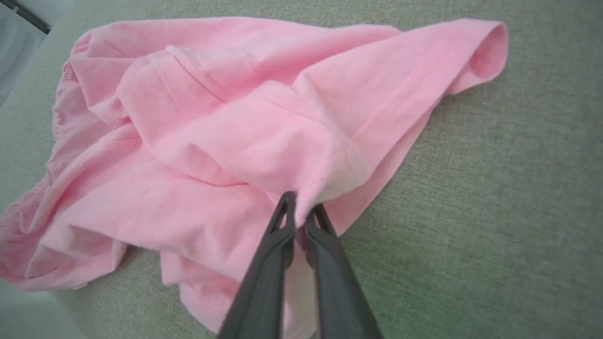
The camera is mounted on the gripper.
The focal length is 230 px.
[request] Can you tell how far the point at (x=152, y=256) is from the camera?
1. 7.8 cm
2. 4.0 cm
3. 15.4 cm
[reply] 3. 15.4 cm
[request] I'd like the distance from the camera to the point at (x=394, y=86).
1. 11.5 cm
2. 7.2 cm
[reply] 1. 11.5 cm
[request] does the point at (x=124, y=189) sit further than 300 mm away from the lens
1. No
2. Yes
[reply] 1. No
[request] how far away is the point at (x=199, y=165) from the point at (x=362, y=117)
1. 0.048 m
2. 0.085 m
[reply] 2. 0.085 m
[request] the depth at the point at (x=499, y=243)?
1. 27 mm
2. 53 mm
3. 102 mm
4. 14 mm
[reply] 3. 102 mm
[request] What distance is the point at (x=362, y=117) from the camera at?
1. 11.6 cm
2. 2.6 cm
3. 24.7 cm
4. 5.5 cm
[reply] 1. 11.6 cm
